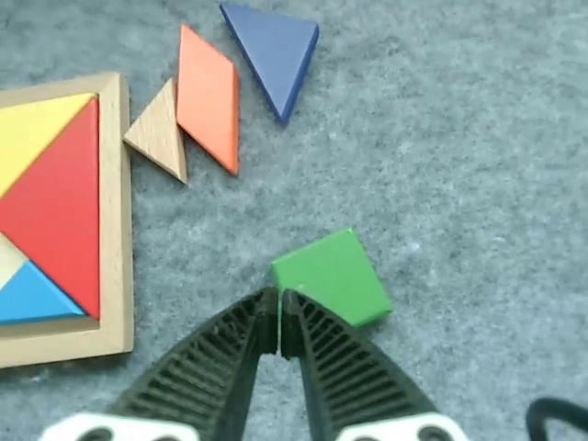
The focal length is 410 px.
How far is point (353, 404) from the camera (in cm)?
8.1
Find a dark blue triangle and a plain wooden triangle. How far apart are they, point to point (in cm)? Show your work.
Dark blue triangle: pixel (274, 50), depth ~ 17.8 cm
Plain wooden triangle: pixel (158, 133), depth ~ 17.6 cm
Offset in the image plane ~ 6.1 cm
Depth offset = 17.8 - 17.6 = 0.2 cm
Straight-line distance = sqrt(offset in the image plane**2 + depth offset**2) = sqrt(6.1**2 + 0.2**2) = 6.1 cm
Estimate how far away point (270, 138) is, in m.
0.180
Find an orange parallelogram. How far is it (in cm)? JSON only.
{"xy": [209, 96], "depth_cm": 17.8}
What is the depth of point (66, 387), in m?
0.161
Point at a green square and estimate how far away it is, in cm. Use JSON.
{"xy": [331, 277], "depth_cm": 15.4}
